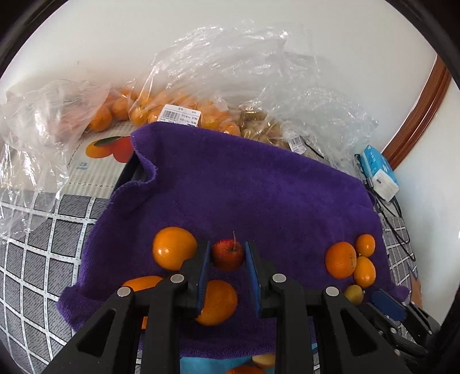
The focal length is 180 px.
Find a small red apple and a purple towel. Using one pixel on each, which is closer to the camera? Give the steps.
Small red apple: pixel (228, 255), depth ≈ 11.2 cm
Purple towel: pixel (244, 187), depth ≈ 19.8 cm
Depths: 11.2 < 19.8
Answer: small red apple
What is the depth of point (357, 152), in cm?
40.0
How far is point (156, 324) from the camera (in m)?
0.049
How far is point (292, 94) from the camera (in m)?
0.245
